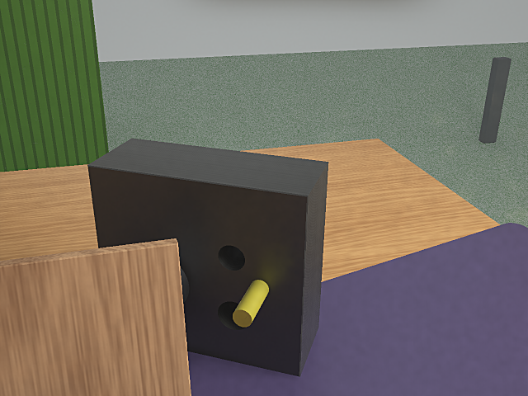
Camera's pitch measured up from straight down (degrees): 65
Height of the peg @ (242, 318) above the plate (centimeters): 2.6
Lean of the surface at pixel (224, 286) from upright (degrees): 0
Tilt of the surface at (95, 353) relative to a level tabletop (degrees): 79
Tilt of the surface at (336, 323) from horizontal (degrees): 0
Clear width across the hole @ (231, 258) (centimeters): 1.4
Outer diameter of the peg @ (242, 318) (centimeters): 1.0
